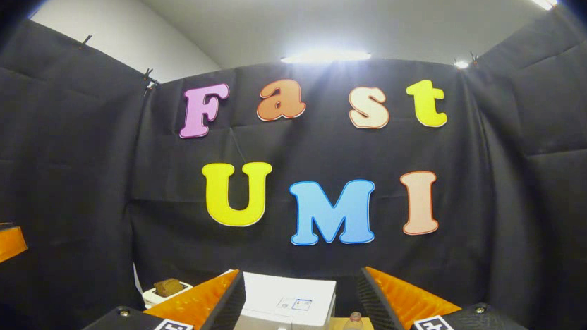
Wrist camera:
### If you measured straight from the microwave oven located at column 284, row 328 to the spot at pixel column 162, row 118 with a ruler, what would you get?
1.152 m.

### What's the z-distance of the spot at pixel column 178, row 283 from the camera?
0.624 m.

### i need the depth for the microwave oven located at column 284, row 328
0.400 m.

### Between the spot at pixel column 386, row 319 and the spot at pixel column 162, row 118, which is further from where the shot was taken?
The spot at pixel column 162, row 118.

